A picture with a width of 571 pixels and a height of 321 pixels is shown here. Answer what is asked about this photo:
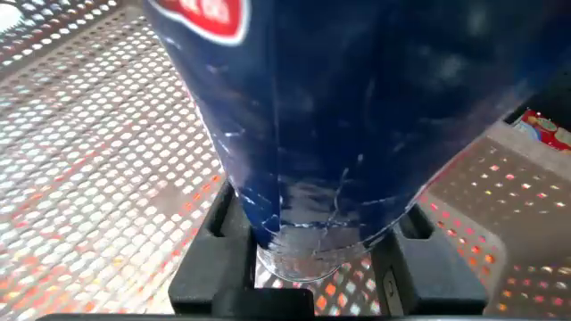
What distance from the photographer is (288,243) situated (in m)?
0.08

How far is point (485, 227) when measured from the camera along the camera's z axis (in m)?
0.24

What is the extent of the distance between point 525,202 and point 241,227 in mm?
223

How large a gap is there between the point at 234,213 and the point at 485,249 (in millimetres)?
229

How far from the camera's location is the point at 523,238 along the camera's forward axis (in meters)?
0.22

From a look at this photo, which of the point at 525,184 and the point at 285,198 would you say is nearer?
the point at 285,198

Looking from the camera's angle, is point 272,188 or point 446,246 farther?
point 446,246

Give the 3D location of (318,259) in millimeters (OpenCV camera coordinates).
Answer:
(9, 28, 89)

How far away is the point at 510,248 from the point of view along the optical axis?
230mm

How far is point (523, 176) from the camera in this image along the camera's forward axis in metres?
0.21

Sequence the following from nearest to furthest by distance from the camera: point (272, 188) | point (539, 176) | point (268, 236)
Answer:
1. point (272, 188)
2. point (268, 236)
3. point (539, 176)

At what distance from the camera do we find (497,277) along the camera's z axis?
0.740 ft

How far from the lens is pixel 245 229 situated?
87 millimetres

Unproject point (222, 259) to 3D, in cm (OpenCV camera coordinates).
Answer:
(-1.7, 2.4, 7.7)

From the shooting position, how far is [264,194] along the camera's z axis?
0.199 feet

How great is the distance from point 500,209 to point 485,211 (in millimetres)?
11

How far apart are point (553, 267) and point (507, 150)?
0.279 feet

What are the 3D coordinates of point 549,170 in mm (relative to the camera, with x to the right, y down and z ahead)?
(169, 2, 196)

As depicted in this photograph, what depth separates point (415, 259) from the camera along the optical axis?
0.254 feet

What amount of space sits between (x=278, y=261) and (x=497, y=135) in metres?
0.19

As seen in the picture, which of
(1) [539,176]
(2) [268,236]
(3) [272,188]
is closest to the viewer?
(3) [272,188]

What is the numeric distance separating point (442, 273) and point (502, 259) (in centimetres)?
20.5

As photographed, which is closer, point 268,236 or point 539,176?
point 268,236
